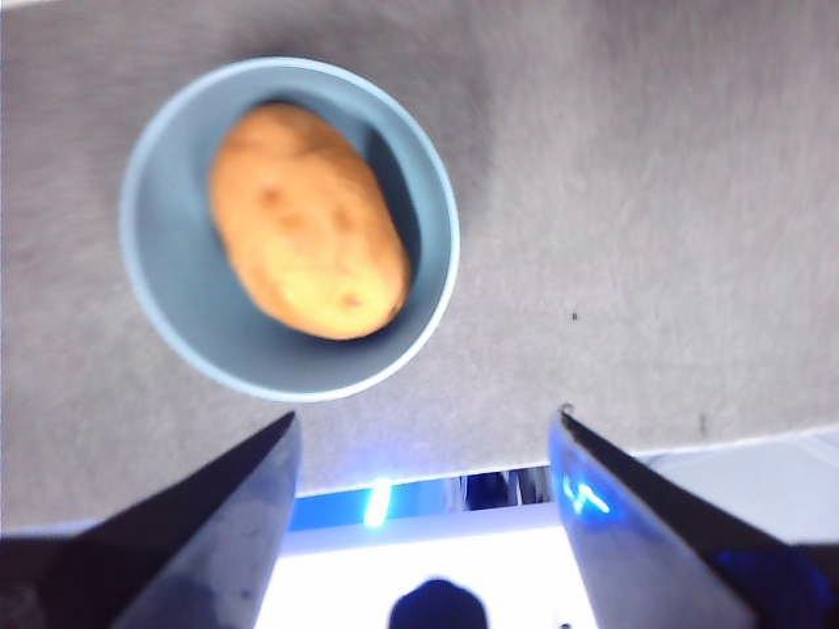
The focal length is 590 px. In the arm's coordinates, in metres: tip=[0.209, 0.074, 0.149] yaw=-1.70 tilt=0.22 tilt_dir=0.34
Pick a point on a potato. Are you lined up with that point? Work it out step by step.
Potato: at (316, 252)
Spot straight below the gripper: (458, 316)
Error right in the picture ≈ -0.047 m
Error up in the picture ≈ 0.033 m
Picture right, in the arm's axes = (cos(yaw), sin(yaw)) = (cos(-1.70), sin(-1.70)) = (-0.129, -0.992)
Picture up, in the arm's axes = (-sin(yaw), cos(yaw)) = (0.992, -0.129)
Move = error right · picture right + error up · picture up = -0.047 · (-0.129, -0.992) + 0.033 · (0.992, -0.129) = (0.039, 0.042) m
Target = tip + move = (0.209, 0.074) + (0.039, 0.042) = (0.248, 0.116) m
Length of the move = √(0.039² + 0.042²) = 0.057 m
Lined up (within 0.02 m)? 0.057 ≥ 0.02, so no
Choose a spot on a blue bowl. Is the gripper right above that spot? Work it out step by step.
Blue bowl: at (190, 294)
Spot straight below the gripper: (458, 316)
Error right in the picture ≈ -0.104 m
Error up in the picture ≈ 0.014 m
Picture right, in the arm's axes = (cos(yaw), sin(yaw)) = (cos(-1.70), sin(-1.70)) = (-0.129, -0.992)
Picture up, in the arm's axes = (-sin(yaw), cos(yaw)) = (0.992, -0.129)
Move = error right · picture right + error up · picture up = -0.104 · (-0.129, -0.992) + 0.014 · (0.992, -0.129) = (0.027, 0.101) m
Target = tip + move = (0.209, 0.074) + (0.027, 0.101) = (0.236, 0.175) m
Length of the move = √(0.027² + 0.101²) = 0.105 m
Lined up (within 0.02 m)? 0.105 ≥ 0.02, so no
